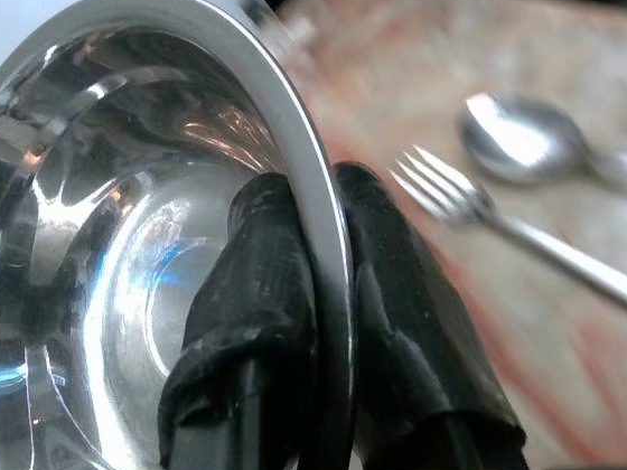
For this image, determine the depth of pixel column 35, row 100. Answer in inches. That's 5.0 inches.
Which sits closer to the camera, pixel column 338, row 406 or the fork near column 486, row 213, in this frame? Pixel column 338, row 406, I think.
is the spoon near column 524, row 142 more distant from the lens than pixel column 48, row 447 Yes.
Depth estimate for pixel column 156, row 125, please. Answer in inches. Around 5.1 inches.
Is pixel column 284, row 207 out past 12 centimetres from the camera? No.
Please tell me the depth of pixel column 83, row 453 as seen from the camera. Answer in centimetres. That's 13.6 centimetres.
